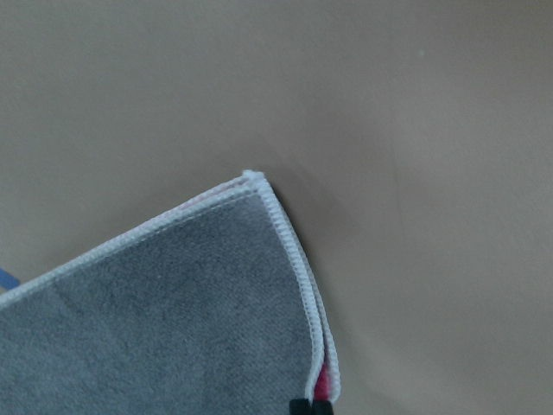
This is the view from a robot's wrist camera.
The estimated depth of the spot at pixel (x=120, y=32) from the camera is 7.0 in.
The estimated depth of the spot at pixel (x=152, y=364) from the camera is 8.1 in.
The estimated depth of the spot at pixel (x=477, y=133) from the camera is 6.9 in.
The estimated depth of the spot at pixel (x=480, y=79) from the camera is 6.6 in.
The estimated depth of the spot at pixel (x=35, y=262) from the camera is 8.4 in.
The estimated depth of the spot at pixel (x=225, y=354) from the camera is 7.8 in.
